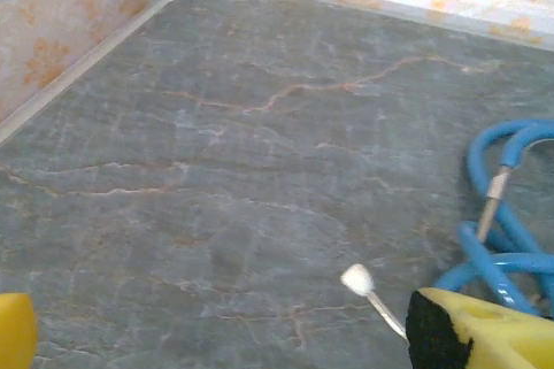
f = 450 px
Give the lateral move that would center the gripper on the blue tubed stethoscope seen at column 517, row 253. I need it in millimetres. No need to be exact.
right 143
Please estimate how far the blue tubed stethoscope seen at column 517, row 253 lies ahead of the gripper tips along its pointing axis. I need it in millimetres. No need to be exact. Leave out the unit.
103
